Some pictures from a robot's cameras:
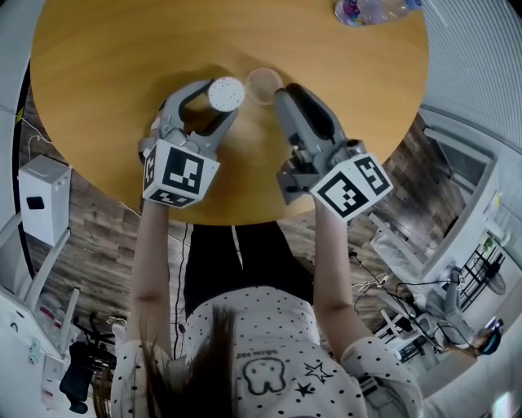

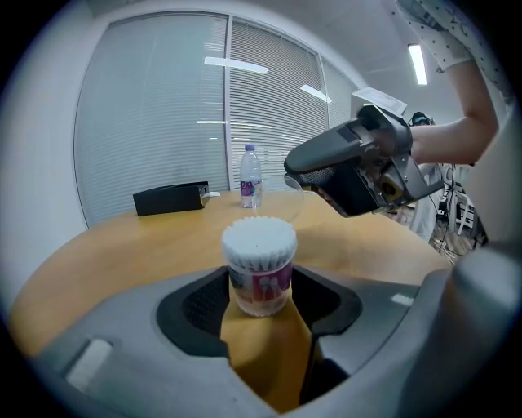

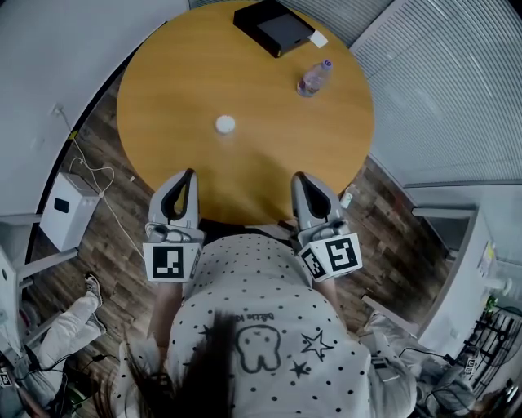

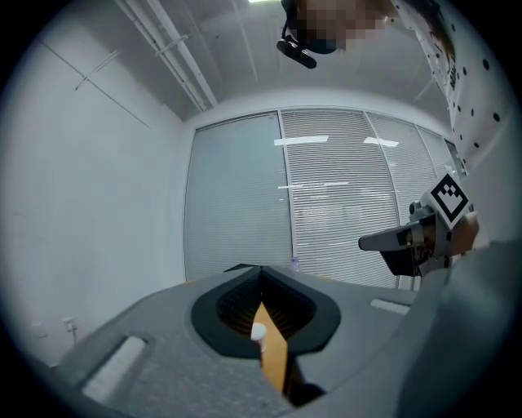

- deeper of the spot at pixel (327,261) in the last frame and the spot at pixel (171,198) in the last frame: the spot at pixel (171,198) in the last frame
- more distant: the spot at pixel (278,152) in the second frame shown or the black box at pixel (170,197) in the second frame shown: the spot at pixel (278,152) in the second frame shown
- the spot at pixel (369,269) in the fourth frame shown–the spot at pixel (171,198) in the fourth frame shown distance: 83.7in
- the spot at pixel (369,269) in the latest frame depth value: 32.2in
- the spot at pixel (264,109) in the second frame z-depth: 31.1in
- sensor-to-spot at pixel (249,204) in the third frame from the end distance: 15.6in
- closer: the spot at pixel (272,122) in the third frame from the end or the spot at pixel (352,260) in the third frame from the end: the spot at pixel (352,260) in the third frame from the end
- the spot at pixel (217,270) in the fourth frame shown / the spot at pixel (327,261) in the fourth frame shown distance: 39.0in
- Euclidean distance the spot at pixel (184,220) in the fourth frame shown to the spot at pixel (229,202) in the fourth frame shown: 22.0in
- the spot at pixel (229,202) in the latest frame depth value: 45.2in
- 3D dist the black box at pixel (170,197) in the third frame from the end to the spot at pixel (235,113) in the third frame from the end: 27.8in
